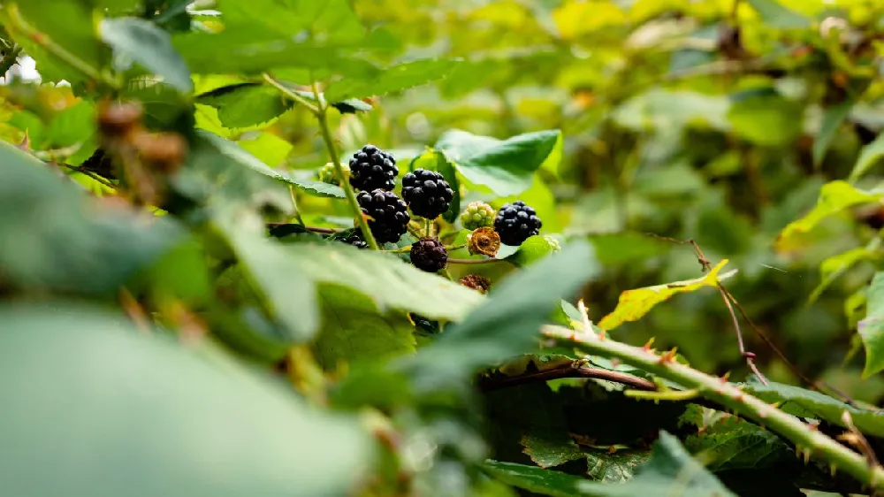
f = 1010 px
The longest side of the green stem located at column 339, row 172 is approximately sixty-four millimetres.
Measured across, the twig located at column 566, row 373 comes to five millimetres.
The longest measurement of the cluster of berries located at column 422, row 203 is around eighty-nine millimetres.
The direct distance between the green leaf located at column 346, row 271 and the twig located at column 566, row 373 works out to one hundred nineteen millimetres.
